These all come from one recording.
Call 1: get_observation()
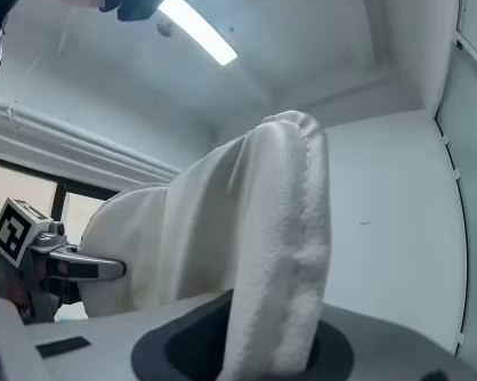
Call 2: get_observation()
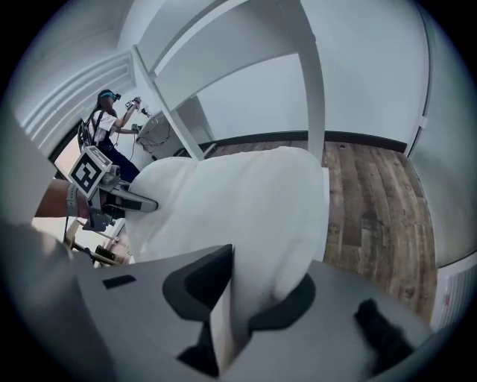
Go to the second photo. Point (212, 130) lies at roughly 147 centimetres from the camera.
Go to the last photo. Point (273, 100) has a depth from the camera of 85 centimetres.
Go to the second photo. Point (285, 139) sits 108 centimetres from the camera.
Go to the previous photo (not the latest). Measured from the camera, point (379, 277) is 116 centimetres away.
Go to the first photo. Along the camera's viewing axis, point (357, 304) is 120 centimetres out.
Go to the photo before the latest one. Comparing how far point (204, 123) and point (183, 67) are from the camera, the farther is point (204, 123).
